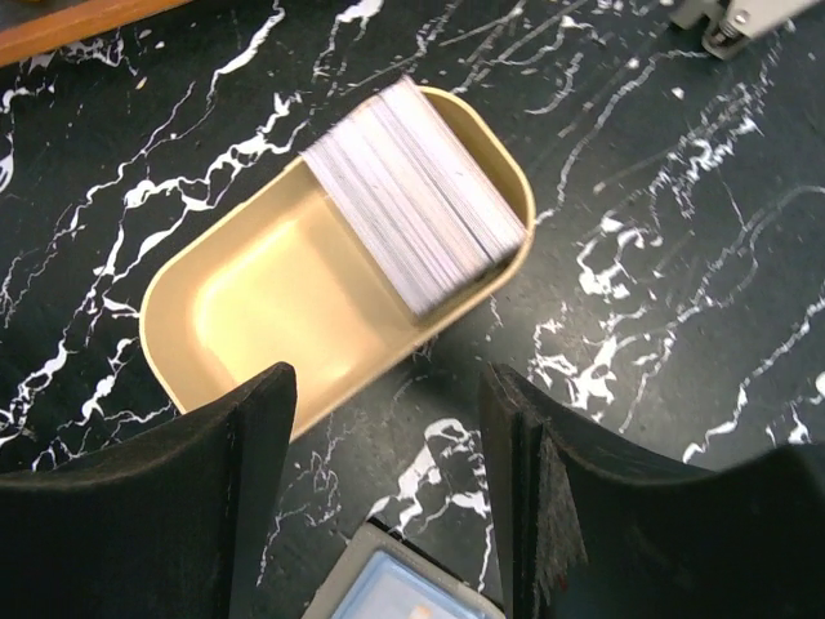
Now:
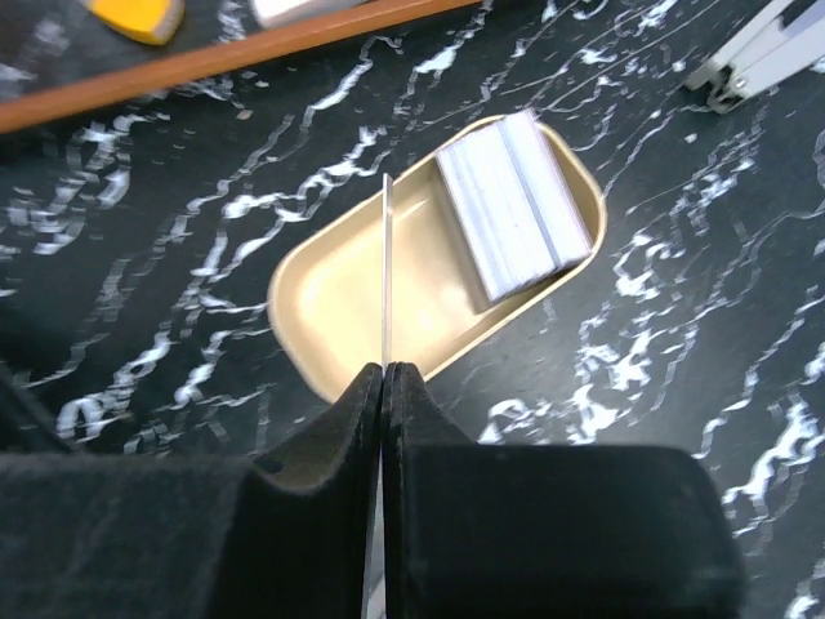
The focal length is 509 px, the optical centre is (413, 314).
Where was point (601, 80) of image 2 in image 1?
[566, 21]
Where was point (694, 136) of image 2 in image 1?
[682, 89]
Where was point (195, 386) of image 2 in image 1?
[97, 400]
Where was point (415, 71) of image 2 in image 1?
[337, 20]
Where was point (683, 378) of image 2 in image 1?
[657, 395]
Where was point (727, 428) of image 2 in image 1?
[707, 456]
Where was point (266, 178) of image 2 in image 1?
[166, 159]
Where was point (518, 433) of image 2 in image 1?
[459, 458]
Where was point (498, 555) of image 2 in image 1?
on the gripper
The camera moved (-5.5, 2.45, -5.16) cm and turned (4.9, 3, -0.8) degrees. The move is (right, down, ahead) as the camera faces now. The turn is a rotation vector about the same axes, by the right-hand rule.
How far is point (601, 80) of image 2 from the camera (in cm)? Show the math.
In image 1: (566, 21)
Lens distortion: small
Corrected for the turn = (566, 21) rotated by (-4.9, -3, 0.8) degrees = (535, 82)
Disparity in x = 535 - 601 = -66 px
Pixels from centre = 535 - 413 = 122 px
Depth = (focal length · move right - pixels from centre · move ahead) / disparity = (509 · (-5.5) - 122 · (-5.16)) / (-66) = (-2799.5 - (-629.52)) / (-66) = -2169.98 / (-66) = 32.9 cm
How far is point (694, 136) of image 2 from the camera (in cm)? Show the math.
In image 1: (682, 89)
Lens distortion: small
Corrected for the turn = (682, 89) rotated by (-4.9, -3, 0.8) degrees = (643, 147)
Disparity in x = 643 - 694 = -51 px
Pixels from centre = 643 - 413 = 230 px
Depth = (focal length · move right - pixels from centre · move ahead) / disparity = (509 · (-5.5) - 230 · (-5.16)) / (-51) = (-2799.5 - (-1186.8)) / (-51) = -1612.7 / (-51) = 31.6 cm
